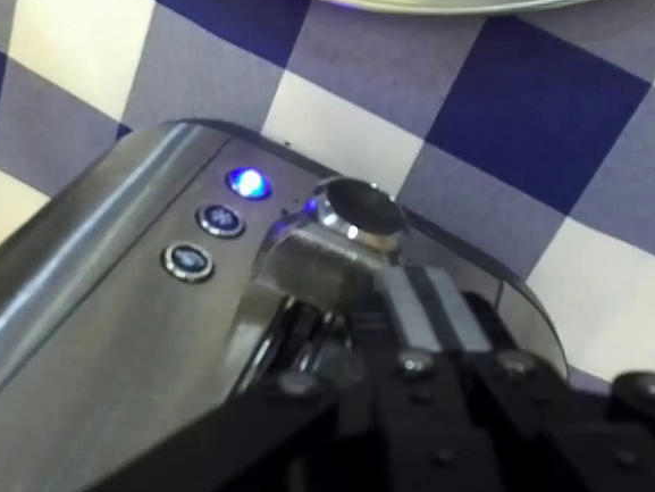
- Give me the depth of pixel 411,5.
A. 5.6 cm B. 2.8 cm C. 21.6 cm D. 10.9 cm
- C
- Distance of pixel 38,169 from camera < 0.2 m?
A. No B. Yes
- A
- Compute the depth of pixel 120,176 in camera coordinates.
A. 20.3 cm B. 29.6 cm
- A
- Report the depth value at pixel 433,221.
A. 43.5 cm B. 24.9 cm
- B
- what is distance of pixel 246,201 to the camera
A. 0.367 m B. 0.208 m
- B
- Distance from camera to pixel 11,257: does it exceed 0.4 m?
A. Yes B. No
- B
